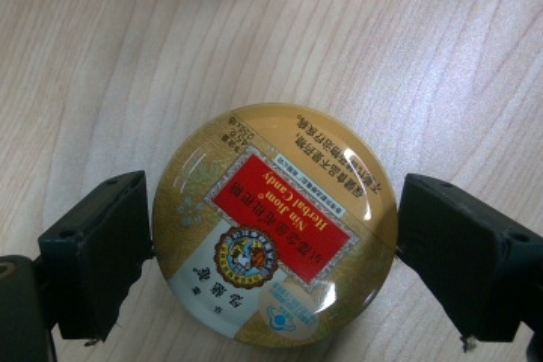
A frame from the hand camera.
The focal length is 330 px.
Please tell me the depth of the red label @ (257, 198) as seen from the camera. Roughly is fine. Don't use digits.

three inches

